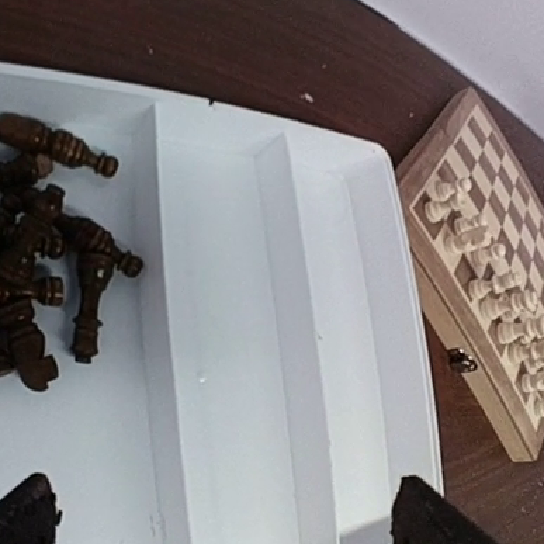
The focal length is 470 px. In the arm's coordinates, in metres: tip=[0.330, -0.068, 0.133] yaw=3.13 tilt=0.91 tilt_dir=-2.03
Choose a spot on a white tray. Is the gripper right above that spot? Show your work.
White tray: pixel (250, 415)
Going straight down, the gripper lands at: (91, 463)
Offset right in the picture ≈ 0.083 m
Offset up in the picture ≈ 0.025 m
Picture right, in the arm's axes = (cos(yaw), sin(yaw)) = (cos(3.13), sin(3.13)) = (-1.000, 0.012)
Picture up, in the arm's axes = (-sin(yaw), cos(yaw)) = (-0.012, -1.000)
Move = offset right × picture right + offset up × picture up = 0.083 × (-1.000, 0.012) + 0.025 × (-0.012, -1.000) = (-0.083, -0.024) m
New position = tip + move = (0.330, -0.068) + (-0.083, -0.024) = (0.247, -0.092) m
Distance to move = √((-0.083)² + (-0.024)²) = 0.086 m
Lined up (within 0.02 m)? 0.086 ≥ 0.02, so no
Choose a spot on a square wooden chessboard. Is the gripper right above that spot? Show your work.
Square wooden chessboard: pixel (515, 380)
Going straight down, the gripper lands at: (91, 463)
Offset right in the picture ≈ 0.344 m
Offset up in the picture ≈ 0.045 m
Picture right, in the arm's axes = (cos(yaw), sin(yaw)) = (cos(3.13), sin(3.13)) = (-1.000, 0.012)
Picture up, in the arm's axes = (-sin(yaw), cos(yaw)) = (-0.012, -1.000)
Move = offset right × picture right + offset up × picture up = 0.344 × (-1.000, 0.012) + 0.045 × (-0.012, -1.000) = (-0.345, -0.041) m
New position = tip + move = (0.330, -0.068) + (-0.345, -0.041) = (-0.015, -0.109) m
Distance to move = √((-0.345)² + (-0.041)²) = 0.347 m
Lined up (within 0.02 m)? 0.347 ≥ 0.02, so no
